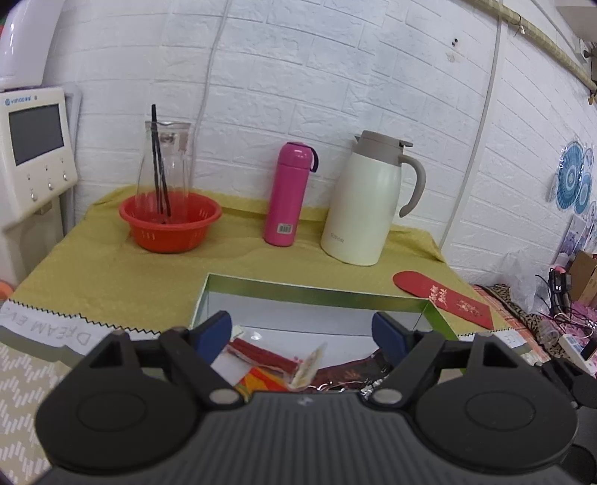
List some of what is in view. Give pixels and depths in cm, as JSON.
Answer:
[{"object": "counter", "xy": [112, 269], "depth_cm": 33.4}]

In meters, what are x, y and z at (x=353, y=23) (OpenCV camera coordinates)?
(0.096, -0.469, 0.432)

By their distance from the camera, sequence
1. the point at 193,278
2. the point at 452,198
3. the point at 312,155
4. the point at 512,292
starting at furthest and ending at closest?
the point at 512,292
the point at 452,198
the point at 312,155
the point at 193,278

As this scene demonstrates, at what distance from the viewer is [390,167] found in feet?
1.58

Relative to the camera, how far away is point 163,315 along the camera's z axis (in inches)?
11.54

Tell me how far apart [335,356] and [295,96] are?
47.0 centimetres

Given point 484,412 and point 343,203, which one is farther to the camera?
point 343,203

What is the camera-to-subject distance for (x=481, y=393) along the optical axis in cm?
5.3

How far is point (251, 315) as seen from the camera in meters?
0.31

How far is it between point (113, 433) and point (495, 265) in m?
1.08

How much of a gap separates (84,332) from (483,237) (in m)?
0.98

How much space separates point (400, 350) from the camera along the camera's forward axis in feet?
0.36

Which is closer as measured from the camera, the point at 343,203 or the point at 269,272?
the point at 269,272

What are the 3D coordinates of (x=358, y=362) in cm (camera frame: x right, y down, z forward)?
(5.6, 12.5, 28.5)

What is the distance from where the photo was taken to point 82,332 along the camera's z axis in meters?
0.22

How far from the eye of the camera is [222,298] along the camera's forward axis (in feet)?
0.96

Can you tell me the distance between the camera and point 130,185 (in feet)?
1.62

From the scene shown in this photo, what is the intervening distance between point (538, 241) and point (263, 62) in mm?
1170
